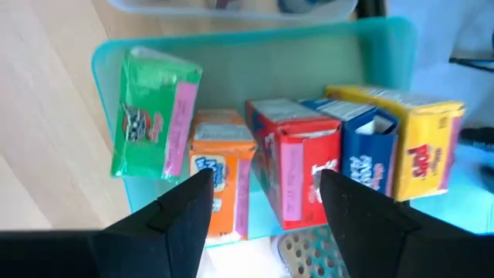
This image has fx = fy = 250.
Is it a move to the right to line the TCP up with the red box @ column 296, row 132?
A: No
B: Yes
B
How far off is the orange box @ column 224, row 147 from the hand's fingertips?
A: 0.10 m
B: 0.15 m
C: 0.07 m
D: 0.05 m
D
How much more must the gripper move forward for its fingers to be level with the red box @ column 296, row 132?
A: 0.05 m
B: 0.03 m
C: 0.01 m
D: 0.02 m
A
